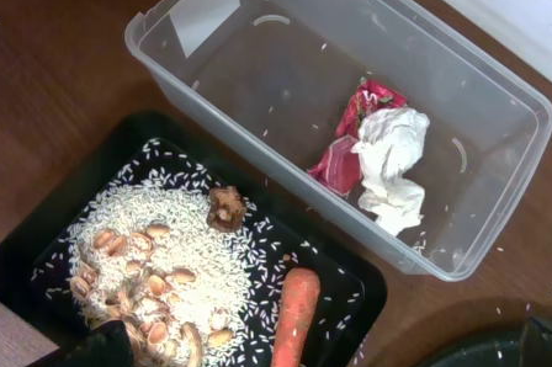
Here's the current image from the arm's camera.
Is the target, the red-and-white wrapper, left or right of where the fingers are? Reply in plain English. I'd say right.
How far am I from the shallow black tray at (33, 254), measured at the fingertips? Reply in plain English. 34.3 centimetres, roughly.
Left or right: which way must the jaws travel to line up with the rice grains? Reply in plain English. I'd say left.
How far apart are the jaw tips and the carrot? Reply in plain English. 24.7 centimetres from the fingertips.
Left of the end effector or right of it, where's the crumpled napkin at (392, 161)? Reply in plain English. Right, judging by the image.
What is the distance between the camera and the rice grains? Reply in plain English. 34.7 centimetres from the camera.
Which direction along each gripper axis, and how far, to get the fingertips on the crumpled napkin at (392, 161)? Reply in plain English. The TCP reaches the crumpled napkin at (392, 161) after a tool-frame translation of 6.1 centimetres right, 6.6 centimetres down and 29.2 centimetres forward.
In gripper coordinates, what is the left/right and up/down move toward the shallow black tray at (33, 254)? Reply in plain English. Move the gripper 24.8 centimetres left and 11.6 centimetres down.
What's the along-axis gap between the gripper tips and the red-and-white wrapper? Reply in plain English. Still 30.7 centimetres.
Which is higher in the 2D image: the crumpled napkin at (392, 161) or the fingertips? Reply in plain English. In the 2D image, the crumpled napkin at (392, 161) appears higher than the fingertips.
